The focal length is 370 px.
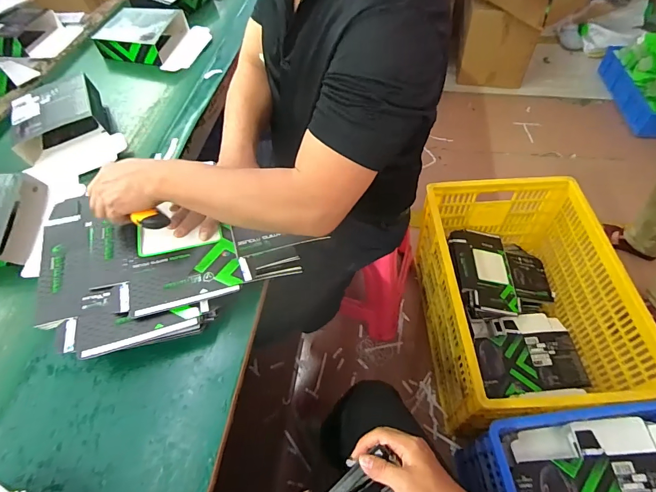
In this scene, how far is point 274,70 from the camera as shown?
72.6 cm

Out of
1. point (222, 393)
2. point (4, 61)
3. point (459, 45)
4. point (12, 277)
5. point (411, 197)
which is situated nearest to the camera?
point (222, 393)

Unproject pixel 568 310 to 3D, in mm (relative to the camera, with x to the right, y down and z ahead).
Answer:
(814, 216, 1203)

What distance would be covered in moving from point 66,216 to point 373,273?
70.2 cm

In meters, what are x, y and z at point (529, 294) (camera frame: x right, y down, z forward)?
(0.714, 0.170, 1.270)

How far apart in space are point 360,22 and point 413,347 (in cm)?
113.6

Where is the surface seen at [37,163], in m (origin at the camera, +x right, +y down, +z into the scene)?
(-0.605, -0.175, 0.836)

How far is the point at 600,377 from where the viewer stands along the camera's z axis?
3.496 ft

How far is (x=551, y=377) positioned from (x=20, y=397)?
50.75 inches

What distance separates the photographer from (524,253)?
1.40 m

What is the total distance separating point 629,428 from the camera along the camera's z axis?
0.78m

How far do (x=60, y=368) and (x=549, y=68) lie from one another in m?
2.83

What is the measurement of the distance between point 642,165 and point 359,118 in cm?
166.9

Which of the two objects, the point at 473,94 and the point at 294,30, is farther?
the point at 473,94

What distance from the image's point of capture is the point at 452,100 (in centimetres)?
213.9

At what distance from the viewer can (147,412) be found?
21.13 inches

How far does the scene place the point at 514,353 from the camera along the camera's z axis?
1.18m

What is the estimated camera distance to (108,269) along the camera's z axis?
606 millimetres

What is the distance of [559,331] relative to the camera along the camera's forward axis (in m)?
1.20

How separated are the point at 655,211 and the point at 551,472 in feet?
3.46

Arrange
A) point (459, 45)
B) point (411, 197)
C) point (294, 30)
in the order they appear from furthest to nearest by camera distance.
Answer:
point (459, 45), point (411, 197), point (294, 30)

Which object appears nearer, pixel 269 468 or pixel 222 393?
pixel 222 393

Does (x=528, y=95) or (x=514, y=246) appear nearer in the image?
(x=514, y=246)
